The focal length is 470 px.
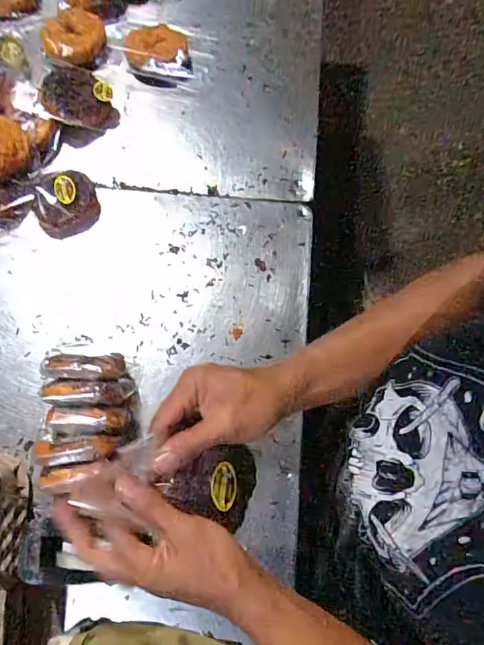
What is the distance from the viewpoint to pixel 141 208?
736 millimetres

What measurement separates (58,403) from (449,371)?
16.21 inches

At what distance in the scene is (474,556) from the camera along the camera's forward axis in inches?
10.07

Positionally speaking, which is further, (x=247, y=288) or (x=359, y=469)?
(x=247, y=288)

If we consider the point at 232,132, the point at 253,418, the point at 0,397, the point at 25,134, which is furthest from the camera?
the point at 232,132

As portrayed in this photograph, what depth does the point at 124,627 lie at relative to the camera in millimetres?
512

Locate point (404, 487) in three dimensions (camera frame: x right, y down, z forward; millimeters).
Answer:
(114, 121, 341)

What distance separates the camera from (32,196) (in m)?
0.672

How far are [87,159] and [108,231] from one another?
0.413 feet

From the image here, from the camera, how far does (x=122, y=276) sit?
69.3 centimetres

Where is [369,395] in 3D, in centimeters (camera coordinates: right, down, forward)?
(10.7, 6.6, 41.6)

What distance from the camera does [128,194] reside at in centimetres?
74.7

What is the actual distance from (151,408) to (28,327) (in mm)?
216

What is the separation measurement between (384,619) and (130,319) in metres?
0.469

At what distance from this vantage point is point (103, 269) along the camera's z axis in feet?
2.288

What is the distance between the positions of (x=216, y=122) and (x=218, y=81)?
0.240 feet

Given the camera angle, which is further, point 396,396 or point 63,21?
point 63,21

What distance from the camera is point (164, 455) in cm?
34.7

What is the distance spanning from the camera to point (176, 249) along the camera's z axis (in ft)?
2.330

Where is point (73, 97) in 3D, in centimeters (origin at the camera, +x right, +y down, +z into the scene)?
(-26.1, -33.4, 74.1)

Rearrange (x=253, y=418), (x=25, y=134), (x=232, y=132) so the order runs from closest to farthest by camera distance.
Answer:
(x=253, y=418) < (x=25, y=134) < (x=232, y=132)

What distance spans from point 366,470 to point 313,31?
26.25 inches

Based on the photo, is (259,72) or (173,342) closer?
(173,342)
